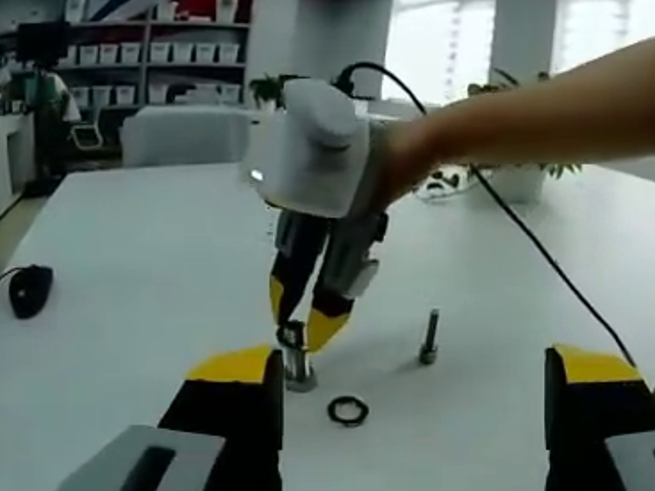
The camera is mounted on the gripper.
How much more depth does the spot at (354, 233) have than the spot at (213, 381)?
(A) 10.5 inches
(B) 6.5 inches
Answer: (B)
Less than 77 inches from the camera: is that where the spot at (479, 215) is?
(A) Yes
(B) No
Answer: (A)
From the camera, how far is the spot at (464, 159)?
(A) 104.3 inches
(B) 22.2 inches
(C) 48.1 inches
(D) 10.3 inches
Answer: (D)
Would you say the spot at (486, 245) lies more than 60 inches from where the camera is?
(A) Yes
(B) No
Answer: (B)
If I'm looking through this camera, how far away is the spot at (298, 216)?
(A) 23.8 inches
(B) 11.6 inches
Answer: (B)
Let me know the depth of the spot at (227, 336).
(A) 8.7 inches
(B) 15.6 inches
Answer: (B)
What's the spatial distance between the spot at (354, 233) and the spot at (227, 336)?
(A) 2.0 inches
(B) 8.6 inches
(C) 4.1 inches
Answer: (B)
